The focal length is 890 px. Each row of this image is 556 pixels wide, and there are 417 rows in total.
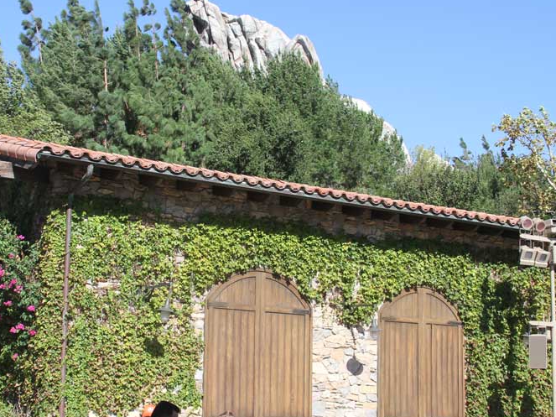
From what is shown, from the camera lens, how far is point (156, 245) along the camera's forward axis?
1295 centimetres

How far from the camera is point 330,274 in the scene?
1474 centimetres

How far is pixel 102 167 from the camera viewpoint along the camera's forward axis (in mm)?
12283

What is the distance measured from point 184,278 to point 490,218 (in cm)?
595

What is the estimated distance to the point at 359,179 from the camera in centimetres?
3576

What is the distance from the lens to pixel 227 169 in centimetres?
3077

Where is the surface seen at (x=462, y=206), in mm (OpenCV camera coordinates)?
(7797, -70, 38041)

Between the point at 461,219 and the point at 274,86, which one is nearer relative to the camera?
the point at 461,219

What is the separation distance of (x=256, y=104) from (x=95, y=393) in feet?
72.9

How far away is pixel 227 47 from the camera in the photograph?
188ft

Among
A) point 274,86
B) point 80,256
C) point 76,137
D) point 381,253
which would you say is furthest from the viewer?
point 274,86

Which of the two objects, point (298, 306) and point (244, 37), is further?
point (244, 37)

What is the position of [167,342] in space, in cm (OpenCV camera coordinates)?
(-161, 195, 1285)

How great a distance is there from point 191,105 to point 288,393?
17609mm

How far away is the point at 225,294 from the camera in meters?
13.7

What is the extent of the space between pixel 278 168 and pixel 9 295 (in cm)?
1994

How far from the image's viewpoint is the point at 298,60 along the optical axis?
3740 centimetres

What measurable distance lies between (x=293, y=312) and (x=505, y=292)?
4768mm

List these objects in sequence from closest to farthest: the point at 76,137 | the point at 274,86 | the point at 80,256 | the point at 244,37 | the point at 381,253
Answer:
the point at 80,256 → the point at 381,253 → the point at 76,137 → the point at 274,86 → the point at 244,37

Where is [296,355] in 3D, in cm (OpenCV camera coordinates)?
(29, 235, 1425)

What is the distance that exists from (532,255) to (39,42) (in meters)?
27.2

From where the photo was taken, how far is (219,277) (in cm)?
1356

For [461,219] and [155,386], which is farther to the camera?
[461,219]
